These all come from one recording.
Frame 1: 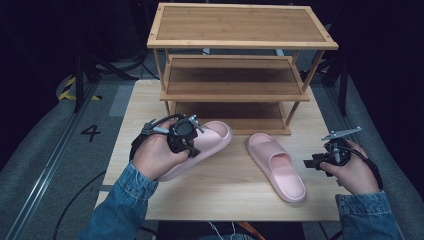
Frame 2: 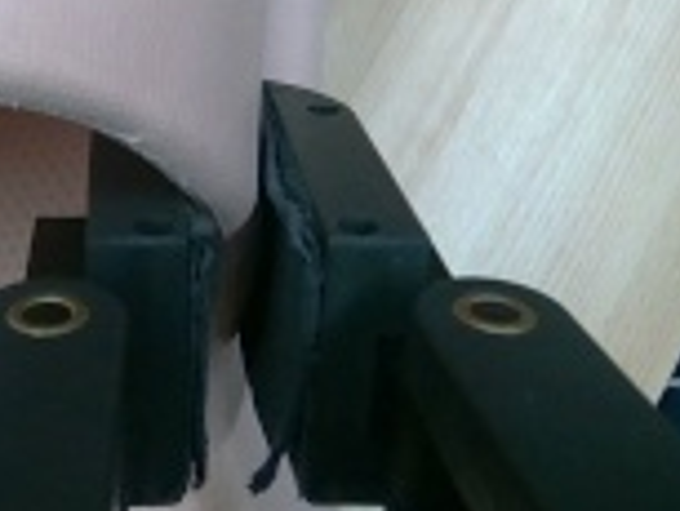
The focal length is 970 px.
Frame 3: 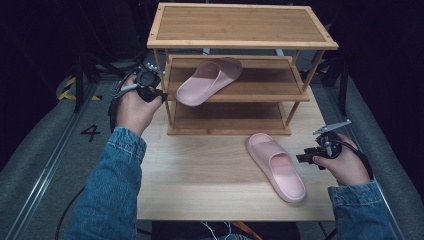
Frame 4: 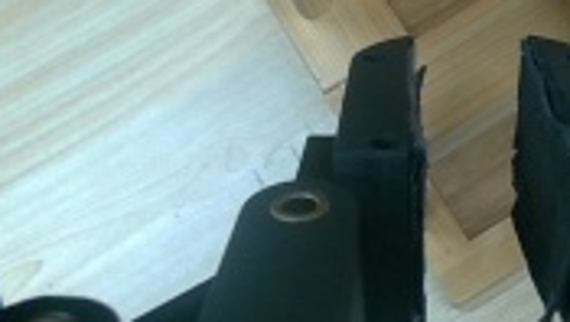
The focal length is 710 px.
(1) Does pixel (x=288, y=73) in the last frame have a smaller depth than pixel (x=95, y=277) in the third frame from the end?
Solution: No
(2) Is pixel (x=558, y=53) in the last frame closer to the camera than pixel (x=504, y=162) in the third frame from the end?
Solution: Yes
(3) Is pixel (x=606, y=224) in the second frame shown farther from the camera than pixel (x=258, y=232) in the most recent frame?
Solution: Yes
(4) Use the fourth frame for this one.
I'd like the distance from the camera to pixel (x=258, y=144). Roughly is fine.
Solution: 0.34 metres
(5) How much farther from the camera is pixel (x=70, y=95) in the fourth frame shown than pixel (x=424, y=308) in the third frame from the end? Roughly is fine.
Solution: 0.30 metres
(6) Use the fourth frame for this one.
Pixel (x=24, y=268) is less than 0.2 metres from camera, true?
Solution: No
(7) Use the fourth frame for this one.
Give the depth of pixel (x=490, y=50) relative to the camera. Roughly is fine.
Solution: 0.13 metres
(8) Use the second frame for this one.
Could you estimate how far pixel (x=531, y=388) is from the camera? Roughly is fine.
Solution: 0.07 metres
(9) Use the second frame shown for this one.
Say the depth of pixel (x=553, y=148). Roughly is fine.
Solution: 0.28 metres
